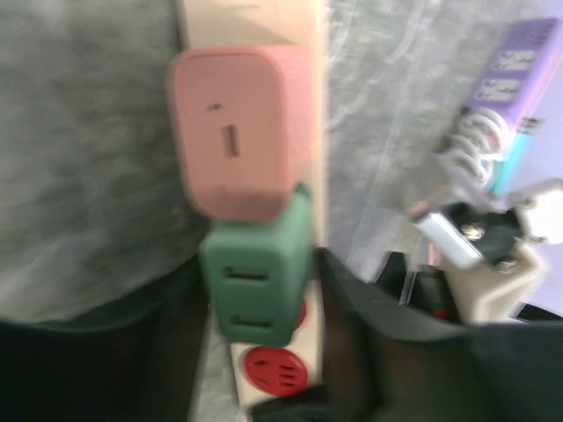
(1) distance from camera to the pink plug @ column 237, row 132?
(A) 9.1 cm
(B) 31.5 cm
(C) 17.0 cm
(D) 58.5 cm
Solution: (A) 9.1 cm
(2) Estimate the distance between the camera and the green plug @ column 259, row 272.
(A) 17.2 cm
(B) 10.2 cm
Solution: (B) 10.2 cm
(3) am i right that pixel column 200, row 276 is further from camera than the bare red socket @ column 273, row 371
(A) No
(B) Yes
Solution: (A) No
